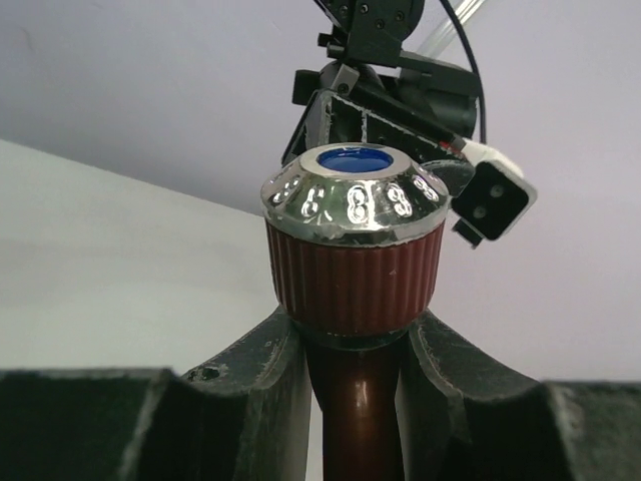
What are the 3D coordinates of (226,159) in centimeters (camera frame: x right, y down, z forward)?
(-18.6, -16.2, 88.8)

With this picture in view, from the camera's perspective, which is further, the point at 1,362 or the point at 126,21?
the point at 126,21

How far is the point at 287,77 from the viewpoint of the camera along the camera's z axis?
0.818 metres

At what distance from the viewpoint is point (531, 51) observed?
2.573ft

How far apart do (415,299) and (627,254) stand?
2.436ft

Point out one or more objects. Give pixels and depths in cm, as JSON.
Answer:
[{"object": "ribbed knob", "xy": [357, 265], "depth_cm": 8.0}]

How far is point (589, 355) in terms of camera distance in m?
0.670

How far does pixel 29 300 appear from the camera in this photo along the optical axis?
45.1 cm

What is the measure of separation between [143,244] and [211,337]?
16.9 cm

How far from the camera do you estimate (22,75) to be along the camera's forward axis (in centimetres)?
61.8

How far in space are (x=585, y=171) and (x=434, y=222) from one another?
0.775m

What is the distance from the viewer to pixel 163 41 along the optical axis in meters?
0.669

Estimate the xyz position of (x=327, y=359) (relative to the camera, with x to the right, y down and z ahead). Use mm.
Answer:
(2, 27, 100)

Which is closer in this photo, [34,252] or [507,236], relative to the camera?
[34,252]

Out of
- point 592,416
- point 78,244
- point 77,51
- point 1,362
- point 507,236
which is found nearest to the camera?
point 592,416

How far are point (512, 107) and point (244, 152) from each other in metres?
0.537

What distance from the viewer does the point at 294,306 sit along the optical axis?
0.093m

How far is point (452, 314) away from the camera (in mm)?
817
